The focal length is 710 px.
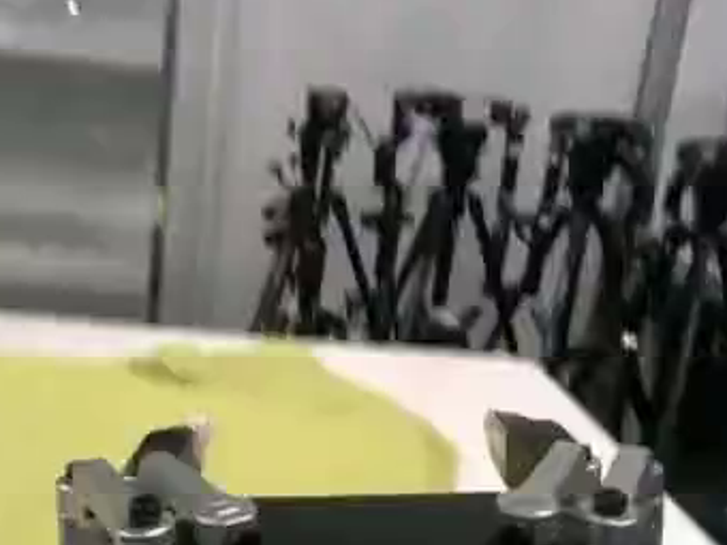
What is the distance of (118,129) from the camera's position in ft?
4.872

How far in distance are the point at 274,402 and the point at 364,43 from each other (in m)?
1.388

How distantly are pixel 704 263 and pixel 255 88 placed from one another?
1.044 metres

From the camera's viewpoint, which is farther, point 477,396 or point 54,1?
point 54,1

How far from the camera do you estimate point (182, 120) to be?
3.807ft

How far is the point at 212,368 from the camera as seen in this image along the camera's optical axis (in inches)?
19.31

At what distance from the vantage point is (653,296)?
1402 mm

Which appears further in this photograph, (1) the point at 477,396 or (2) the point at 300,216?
(2) the point at 300,216

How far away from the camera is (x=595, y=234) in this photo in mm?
1408

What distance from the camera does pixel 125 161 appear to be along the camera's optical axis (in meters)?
1.333

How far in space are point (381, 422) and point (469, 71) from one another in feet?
4.726

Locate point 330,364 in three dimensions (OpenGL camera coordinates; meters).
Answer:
(-0.026, -0.069, -0.532)

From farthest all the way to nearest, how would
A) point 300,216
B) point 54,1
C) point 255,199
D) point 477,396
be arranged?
1. point 255,199
2. point 54,1
3. point 300,216
4. point 477,396

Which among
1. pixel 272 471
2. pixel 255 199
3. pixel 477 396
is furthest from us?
pixel 255 199

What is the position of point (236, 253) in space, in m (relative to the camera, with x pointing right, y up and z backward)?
(-0.322, 0.047, -1.775)

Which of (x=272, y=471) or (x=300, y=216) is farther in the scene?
(x=300, y=216)

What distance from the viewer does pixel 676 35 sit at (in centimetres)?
176.5

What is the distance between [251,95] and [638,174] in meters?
0.879

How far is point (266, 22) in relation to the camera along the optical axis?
5.407ft

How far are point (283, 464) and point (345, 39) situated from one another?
1.444 meters

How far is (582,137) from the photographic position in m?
1.364

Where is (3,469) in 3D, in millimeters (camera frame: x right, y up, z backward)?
(-184, -100, -351)

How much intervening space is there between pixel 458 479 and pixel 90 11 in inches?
52.48
